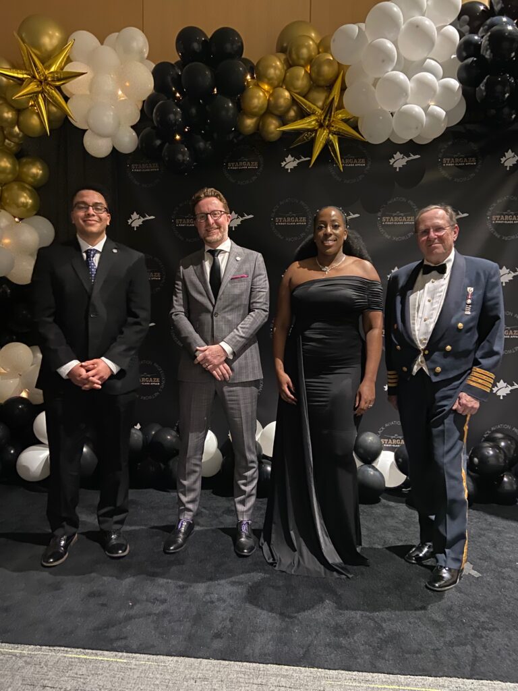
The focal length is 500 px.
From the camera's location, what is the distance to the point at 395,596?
2.50 metres

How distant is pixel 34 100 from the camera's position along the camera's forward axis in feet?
12.3

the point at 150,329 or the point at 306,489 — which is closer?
the point at 306,489

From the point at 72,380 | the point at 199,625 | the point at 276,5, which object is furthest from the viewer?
the point at 276,5

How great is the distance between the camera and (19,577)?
264 centimetres

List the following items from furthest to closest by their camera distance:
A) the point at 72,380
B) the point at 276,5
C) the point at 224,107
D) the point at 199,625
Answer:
the point at 276,5, the point at 224,107, the point at 72,380, the point at 199,625

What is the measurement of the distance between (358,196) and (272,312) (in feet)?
3.84

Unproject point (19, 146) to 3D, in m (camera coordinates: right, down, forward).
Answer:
(-1.93, -1.60, 3.99)

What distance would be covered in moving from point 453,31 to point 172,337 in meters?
3.06

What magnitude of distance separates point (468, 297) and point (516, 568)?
1572 mm

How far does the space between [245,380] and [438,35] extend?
107 inches

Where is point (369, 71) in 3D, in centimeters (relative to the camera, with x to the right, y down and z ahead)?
(74, -185, 334)

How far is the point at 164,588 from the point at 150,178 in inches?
123

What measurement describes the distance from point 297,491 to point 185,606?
0.83 m

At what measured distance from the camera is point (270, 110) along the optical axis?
363 centimetres

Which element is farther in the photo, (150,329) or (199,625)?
(150,329)

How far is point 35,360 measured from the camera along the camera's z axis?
401 centimetres

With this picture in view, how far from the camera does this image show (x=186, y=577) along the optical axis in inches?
105

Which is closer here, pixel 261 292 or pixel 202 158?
pixel 261 292

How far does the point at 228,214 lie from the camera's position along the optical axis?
296cm

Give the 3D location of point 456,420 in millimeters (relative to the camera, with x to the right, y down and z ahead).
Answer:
(1036, 391, 2600)

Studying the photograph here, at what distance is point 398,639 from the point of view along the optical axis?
217 centimetres

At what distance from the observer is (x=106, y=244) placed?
2.84m
